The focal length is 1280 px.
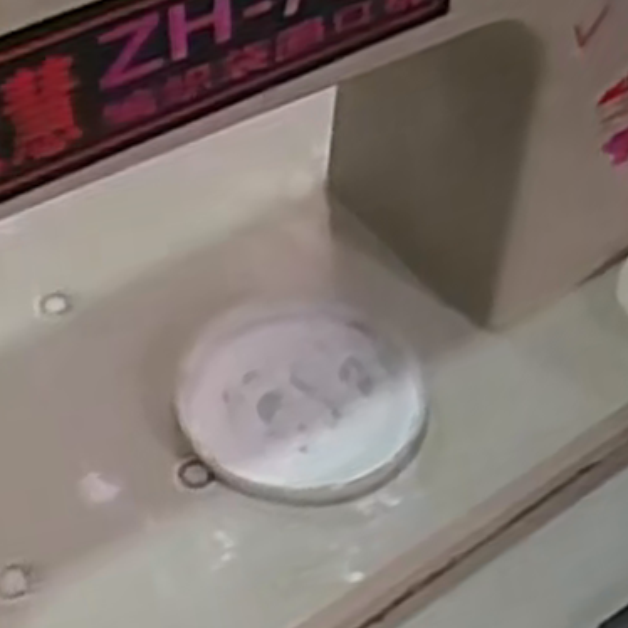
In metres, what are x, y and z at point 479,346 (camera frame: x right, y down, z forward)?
(0.065, 0.013, 0.502)

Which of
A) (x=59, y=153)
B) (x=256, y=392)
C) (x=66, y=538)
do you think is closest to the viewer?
(x=59, y=153)

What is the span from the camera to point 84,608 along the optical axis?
0.422m

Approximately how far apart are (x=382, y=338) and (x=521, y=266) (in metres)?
0.061

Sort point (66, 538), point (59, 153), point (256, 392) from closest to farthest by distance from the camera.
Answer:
point (59, 153) → point (66, 538) → point (256, 392)

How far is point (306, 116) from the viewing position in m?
0.564

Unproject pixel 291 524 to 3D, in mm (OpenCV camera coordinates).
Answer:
(-8, 75, 447)

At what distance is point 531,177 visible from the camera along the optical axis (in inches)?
17.87

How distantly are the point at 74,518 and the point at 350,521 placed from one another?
0.097 m

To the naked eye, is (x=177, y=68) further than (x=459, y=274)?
No

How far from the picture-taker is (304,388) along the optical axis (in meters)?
0.486

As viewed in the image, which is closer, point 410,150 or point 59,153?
point 59,153

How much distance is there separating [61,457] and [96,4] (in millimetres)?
215

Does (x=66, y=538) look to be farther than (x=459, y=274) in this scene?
No

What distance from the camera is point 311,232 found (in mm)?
555

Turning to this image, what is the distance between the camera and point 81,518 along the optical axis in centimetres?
44.4

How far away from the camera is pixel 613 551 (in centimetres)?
50.3

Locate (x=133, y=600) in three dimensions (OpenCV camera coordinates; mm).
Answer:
(-61, 97, 425)

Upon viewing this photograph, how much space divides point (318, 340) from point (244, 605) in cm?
11.8

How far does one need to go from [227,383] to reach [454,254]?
0.102 metres

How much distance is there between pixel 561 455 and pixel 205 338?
146 mm

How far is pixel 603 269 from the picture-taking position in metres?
0.527

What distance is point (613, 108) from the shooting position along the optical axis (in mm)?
456
